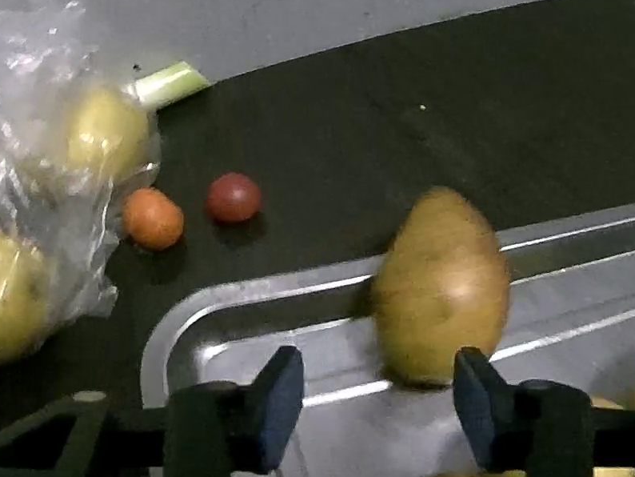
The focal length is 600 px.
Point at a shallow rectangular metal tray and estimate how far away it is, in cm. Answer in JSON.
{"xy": [602, 285], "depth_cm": 26.6}
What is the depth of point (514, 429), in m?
0.099
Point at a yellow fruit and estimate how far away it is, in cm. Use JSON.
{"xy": [442, 285], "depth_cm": 20.0}
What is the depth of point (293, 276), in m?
0.245
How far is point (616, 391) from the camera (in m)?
0.231
